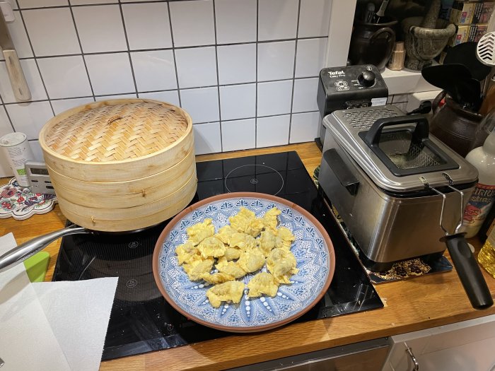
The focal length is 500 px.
| less depth (the black induction cooktop vs the ceramic plate) | ceramic plate |
| physical length of the black induction cooktop (centimeters) | 57 |
| the ceramic plate width (centimeters) | 33 |
| width of the bamboo steamer lid in scene (centimeters) | 29 |
| real length of the fried dumpling @ (225, 292) (centimeters) | 7 |
| line length the ceramic plate @ (247, 308) to the fried dumpling @ (225, 292) (centimeters) | 5 |
| true distance the black induction cooktop @ (138, 248) to the bamboo steamer lid @ (120, 162) (centimeters) | 21 |
